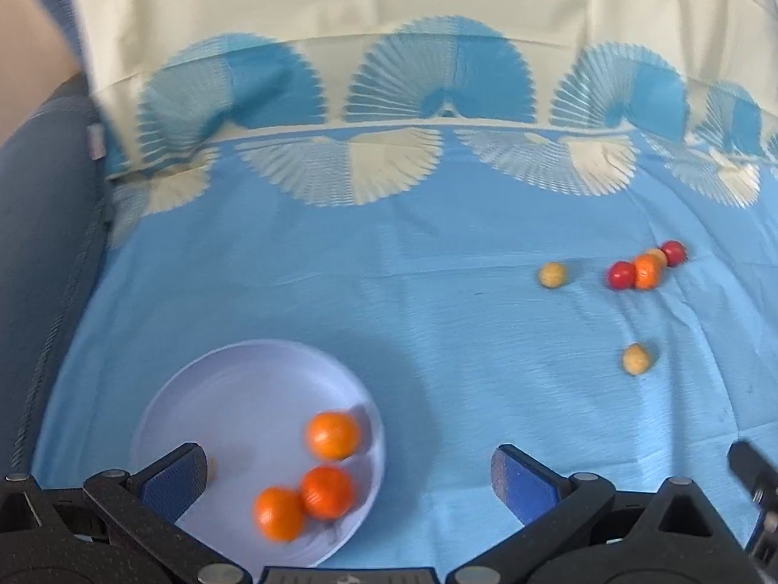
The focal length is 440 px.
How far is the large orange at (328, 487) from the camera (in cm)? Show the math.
True size ~ 3.7 cm
Edges: (328, 465), (328, 520)
Apparent size = 520 - 465 = 55 px
Distance from the camera = focal length * true size / apparent size = 440 * 3.7 / 55 = 29.6 cm
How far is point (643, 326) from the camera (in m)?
0.354
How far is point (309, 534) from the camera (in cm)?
28.2
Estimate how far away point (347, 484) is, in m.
0.283
